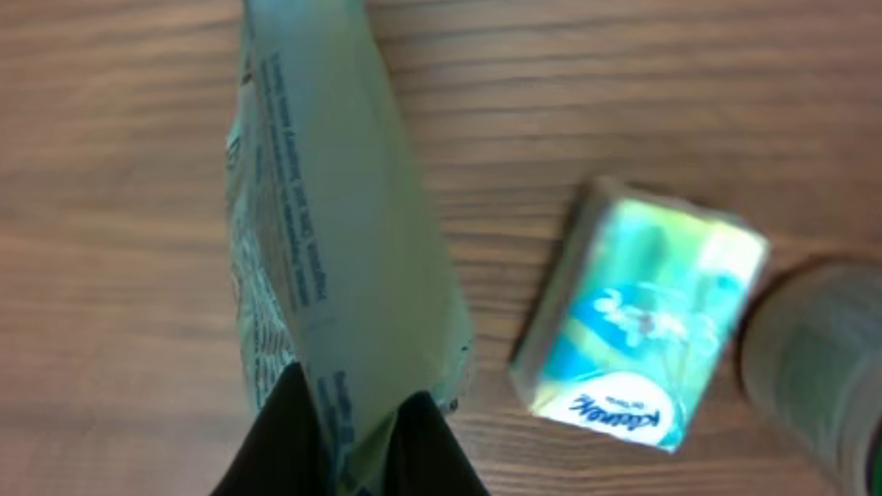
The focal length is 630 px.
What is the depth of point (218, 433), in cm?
21.9
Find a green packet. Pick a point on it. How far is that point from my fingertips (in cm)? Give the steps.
Where the fingertips would meet: pixel (371, 399), depth ≈ 9.5 cm
Green packet: pixel (654, 277), depth ≈ 17.7 cm
Ahead = object depth - fingertip depth = 17.7 - 9.5 = 8.2 cm
Right of the fingertips ≈ 8.0 cm
Down from the fingertips ≈ -0.4 cm
Straight-line distance = √(ahead² + right² + down²) = √(8.2² + 8.0² + (-0.4)²) = 11.5 cm
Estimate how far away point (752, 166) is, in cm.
19.8
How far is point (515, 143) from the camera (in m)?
0.197
